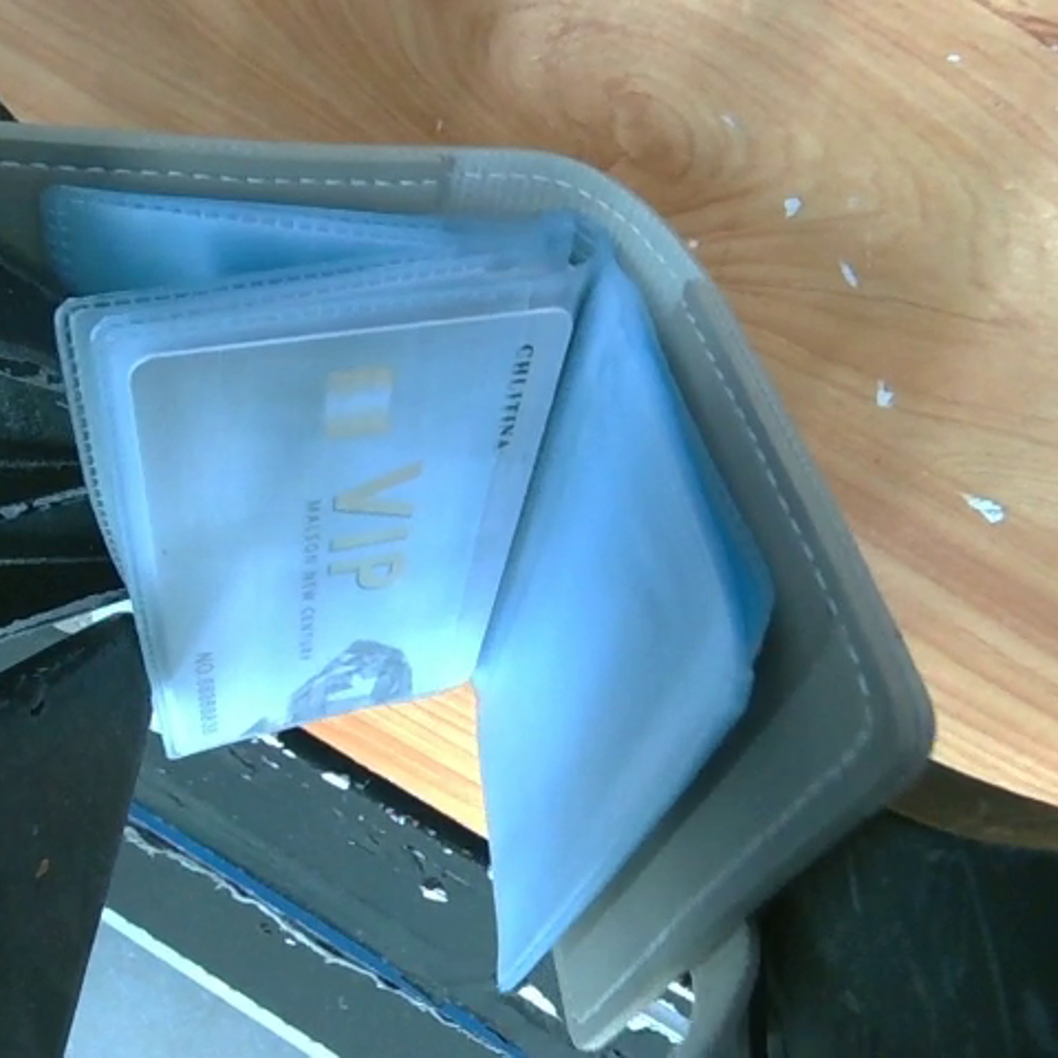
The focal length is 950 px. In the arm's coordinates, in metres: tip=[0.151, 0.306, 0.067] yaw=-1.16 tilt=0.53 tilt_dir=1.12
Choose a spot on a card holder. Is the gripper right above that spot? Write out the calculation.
Card holder: at (825, 748)
Going straight down, the gripper lands at: (397, 638)
Error right in the image: about 0.060 m
Error up in the image: about 0.032 m, after correcting for the viewing angle (in raw pixels, the point is below the landing spot)
Image right, in the arm's axes = (cos(yaw), sin(yaw)) = (cos(-1.16), sin(-1.16)) = (0.399, -0.917)
Image up, in the arm's axes = (-sin(yaw), cos(yaw)) = (0.917, 0.399)
Move = error right * image right + error up * image up = 0.060 * (0.399, -0.917) + 0.032 * (0.917, 0.399) = (0.053, -0.042) m
Goal = tip + move = (0.151, 0.306) + (0.053, -0.042) = (0.204, 0.264) m
Distance to move = sqrt(0.053^2 + (-0.042)^2) = 0.068 m
Lined up (within 0.02 m)? 0.068 >= 0.02, so no
